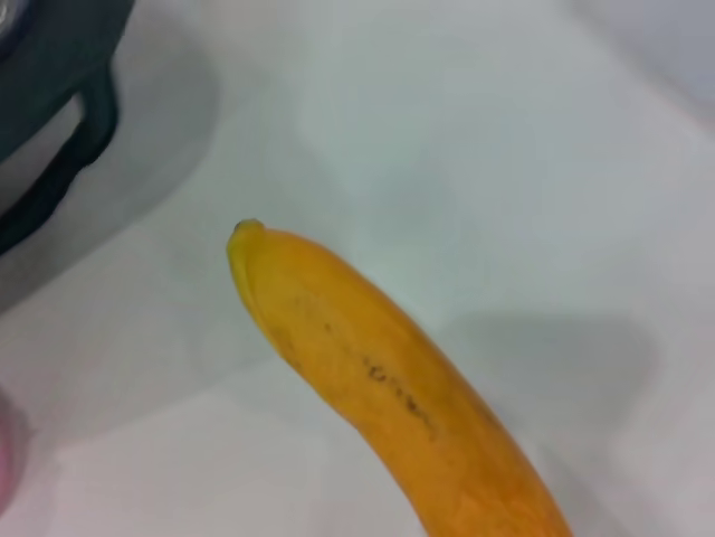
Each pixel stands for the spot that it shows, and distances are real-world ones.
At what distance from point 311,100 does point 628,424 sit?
21.8 cm

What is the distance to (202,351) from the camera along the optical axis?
0.999ft

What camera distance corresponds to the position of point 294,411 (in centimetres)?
29.8

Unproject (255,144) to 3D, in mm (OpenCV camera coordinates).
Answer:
(-55, -64, 340)

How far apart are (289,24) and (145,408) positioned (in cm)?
21.2

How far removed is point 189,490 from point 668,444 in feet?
0.68

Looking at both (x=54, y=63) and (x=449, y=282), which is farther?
(x=449, y=282)

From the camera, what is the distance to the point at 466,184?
1.099 feet

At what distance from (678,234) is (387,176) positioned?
0.15 m

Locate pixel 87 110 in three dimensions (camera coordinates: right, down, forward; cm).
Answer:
(-12.7, -7.4, 31.2)

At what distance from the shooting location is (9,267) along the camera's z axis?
1.024 ft

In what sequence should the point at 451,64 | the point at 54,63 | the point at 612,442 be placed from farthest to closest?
1. the point at 451,64
2. the point at 612,442
3. the point at 54,63

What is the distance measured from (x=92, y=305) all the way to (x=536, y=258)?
0.684 feet

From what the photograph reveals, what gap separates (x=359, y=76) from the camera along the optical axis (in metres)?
0.35

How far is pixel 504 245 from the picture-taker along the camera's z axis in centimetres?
32.6

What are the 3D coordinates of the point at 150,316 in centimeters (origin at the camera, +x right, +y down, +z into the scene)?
(-9.8, 2.0, 31.0)

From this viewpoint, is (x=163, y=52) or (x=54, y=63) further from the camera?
(x=163, y=52)

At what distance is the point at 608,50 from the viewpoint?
1.223 feet

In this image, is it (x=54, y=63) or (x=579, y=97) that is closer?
(x=54, y=63)

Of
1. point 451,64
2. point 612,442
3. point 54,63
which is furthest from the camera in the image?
point 451,64

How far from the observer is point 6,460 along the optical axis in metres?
0.28

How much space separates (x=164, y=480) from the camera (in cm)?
28.3

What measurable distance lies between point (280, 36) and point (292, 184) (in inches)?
3.45
